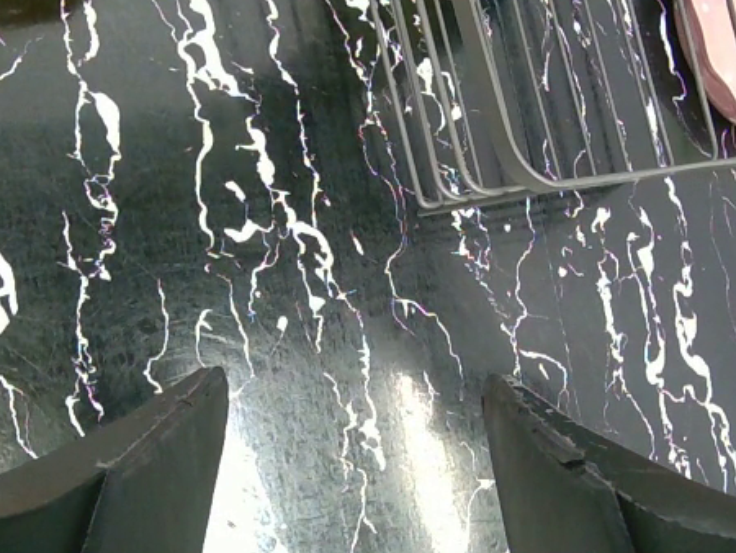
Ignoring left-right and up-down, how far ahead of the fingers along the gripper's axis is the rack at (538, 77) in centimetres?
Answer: Roughly 29.8 cm.
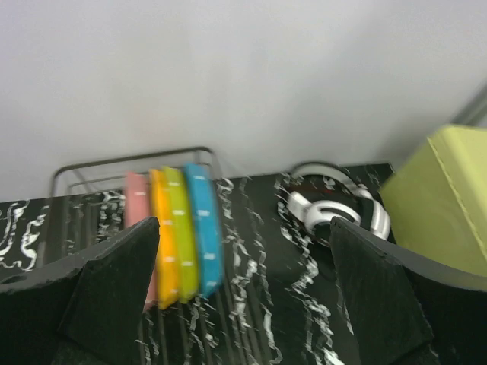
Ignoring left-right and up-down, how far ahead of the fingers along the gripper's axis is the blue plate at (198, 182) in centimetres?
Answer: Roughly 16.4 cm.
